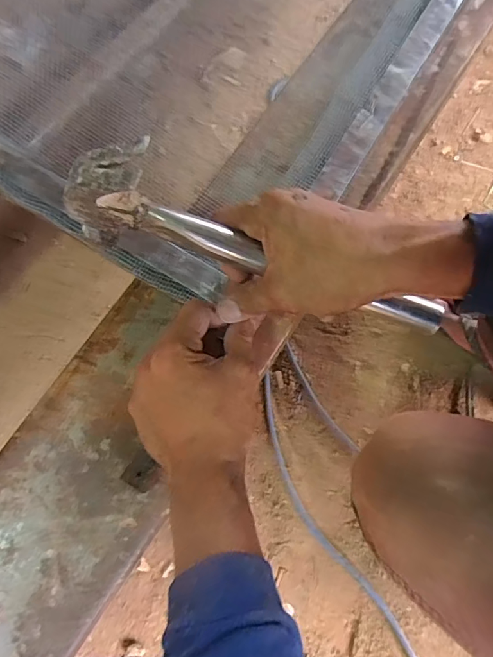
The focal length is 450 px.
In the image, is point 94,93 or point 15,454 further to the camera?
point 94,93

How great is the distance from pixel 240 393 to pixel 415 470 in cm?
15.5

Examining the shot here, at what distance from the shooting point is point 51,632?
354mm

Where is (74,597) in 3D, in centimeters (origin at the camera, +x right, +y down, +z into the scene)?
(-13.8, 21.6, 35.9)

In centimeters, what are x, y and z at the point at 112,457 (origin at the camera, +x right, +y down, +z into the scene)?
(-11.5, 11.0, 38.4)

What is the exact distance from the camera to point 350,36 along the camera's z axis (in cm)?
49.4

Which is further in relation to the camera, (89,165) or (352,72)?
(352,72)

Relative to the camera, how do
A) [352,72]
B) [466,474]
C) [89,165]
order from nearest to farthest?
[89,165] < [466,474] < [352,72]

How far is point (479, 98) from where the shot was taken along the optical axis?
3.049 ft

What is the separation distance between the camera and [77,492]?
0.378 meters

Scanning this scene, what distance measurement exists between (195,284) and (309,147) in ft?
0.577

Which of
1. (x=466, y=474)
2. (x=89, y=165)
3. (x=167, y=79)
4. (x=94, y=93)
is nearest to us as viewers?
(x=89, y=165)

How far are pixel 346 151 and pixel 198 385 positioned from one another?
274mm

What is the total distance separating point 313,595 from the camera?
635 millimetres

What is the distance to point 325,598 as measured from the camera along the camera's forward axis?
2.073 ft

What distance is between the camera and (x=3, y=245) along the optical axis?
0.826 m

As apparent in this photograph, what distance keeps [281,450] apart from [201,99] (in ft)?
2.415

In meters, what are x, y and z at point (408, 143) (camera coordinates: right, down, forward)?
(0.168, -0.192, 0.464)

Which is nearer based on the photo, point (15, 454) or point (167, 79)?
point (15, 454)

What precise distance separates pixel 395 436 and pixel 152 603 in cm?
48.9

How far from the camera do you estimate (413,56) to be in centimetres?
45.4

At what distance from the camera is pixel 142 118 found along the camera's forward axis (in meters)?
0.932

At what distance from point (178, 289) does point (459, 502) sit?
0.921ft
